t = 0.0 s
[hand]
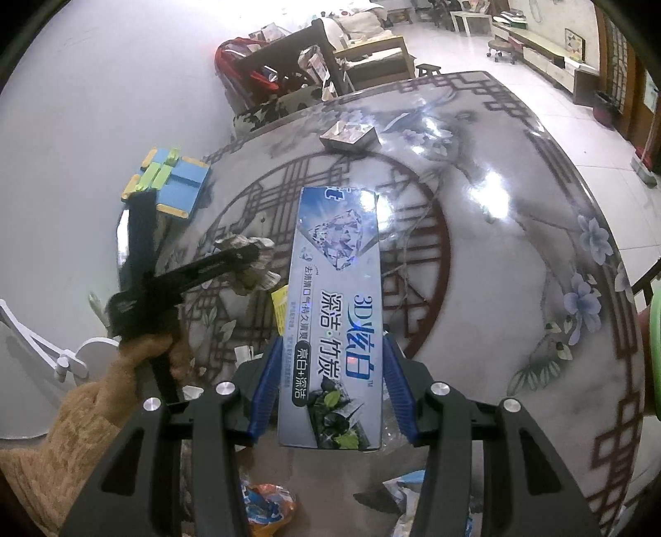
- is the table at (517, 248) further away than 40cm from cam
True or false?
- false
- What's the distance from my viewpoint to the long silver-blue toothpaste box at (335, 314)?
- 11.5cm
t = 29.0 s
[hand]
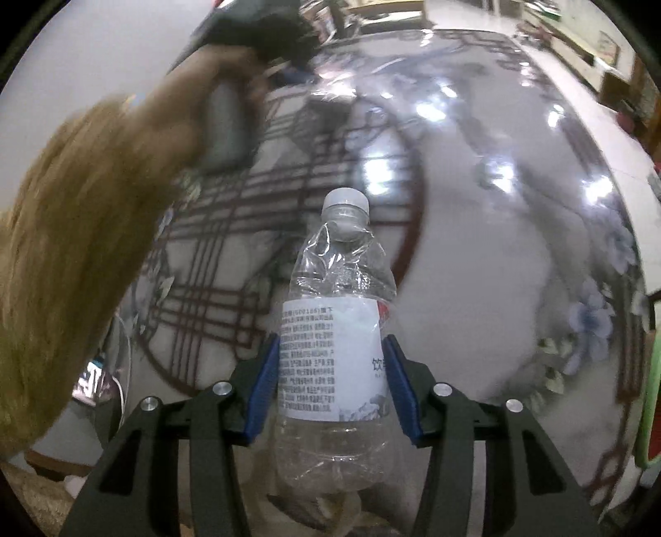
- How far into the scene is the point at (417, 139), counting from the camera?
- 20.8cm
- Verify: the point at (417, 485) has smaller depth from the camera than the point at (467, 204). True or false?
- true
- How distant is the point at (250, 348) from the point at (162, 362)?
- 13.6cm
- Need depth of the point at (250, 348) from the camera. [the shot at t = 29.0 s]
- 19.8cm
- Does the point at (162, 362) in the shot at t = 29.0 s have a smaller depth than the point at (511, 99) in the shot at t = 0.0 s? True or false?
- true
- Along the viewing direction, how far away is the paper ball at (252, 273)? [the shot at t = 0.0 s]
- 27.3cm
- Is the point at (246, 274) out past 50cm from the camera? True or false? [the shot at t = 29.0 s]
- false
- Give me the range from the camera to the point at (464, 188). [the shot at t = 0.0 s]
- 26.8cm
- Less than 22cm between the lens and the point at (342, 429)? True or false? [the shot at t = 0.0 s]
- true
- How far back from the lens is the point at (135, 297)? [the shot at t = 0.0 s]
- 14.9cm
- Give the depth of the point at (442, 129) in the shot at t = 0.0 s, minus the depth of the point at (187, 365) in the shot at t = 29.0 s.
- 10.8cm
